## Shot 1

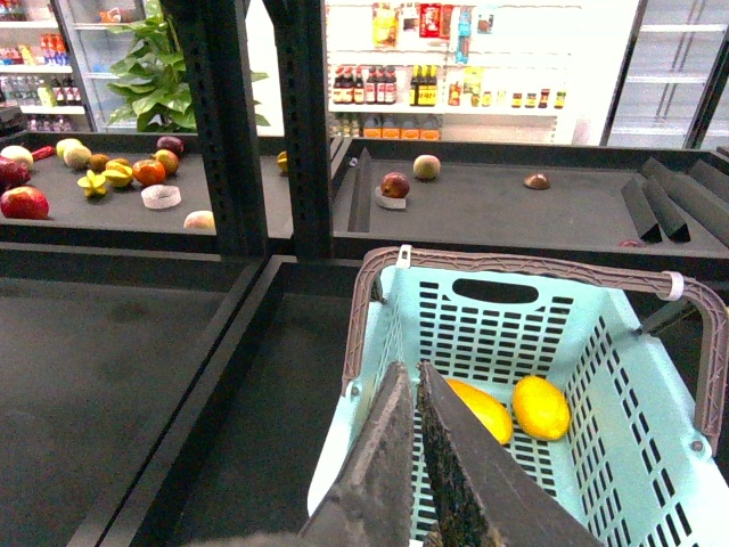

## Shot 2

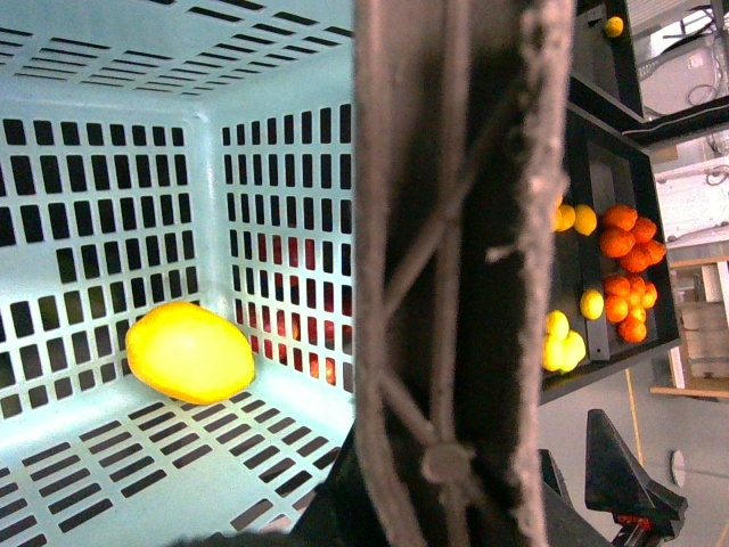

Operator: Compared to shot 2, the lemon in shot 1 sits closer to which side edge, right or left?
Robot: right
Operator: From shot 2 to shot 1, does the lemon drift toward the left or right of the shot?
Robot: right
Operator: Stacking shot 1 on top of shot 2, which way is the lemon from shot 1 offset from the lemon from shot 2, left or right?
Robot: right
